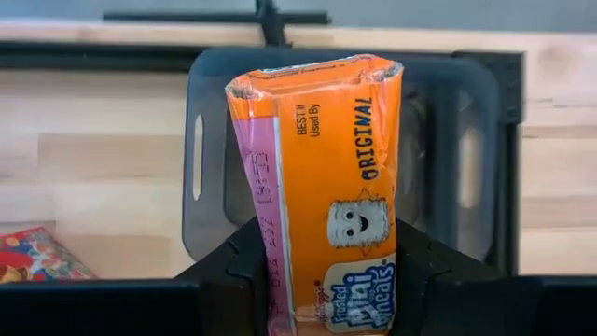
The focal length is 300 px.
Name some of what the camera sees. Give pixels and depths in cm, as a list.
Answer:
- orange cereal carton [322, 188]: 6.7 cm

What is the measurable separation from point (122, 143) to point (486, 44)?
1.133 feet

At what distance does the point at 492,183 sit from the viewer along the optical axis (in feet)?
0.879

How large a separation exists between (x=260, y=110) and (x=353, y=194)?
2.7cm

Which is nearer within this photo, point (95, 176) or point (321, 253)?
point (321, 253)

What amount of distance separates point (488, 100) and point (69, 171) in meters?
0.368

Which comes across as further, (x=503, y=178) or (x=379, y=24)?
(x=379, y=24)

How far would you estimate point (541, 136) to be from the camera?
287mm

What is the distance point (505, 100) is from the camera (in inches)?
10.19

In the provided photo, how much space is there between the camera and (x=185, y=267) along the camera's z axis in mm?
269

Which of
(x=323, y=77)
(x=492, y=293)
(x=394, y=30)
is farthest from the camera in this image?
(x=394, y=30)

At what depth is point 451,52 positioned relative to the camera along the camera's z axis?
0.259m

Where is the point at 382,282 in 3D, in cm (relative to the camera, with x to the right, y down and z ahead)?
(2.0, 2.7, 7.1)

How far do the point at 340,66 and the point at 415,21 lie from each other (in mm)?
276

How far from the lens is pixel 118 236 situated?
26.5cm

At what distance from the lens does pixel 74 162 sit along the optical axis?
26.2 centimetres

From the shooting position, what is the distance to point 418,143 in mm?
276

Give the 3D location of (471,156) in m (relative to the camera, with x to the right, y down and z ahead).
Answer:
(0.160, -0.009, 0.278)
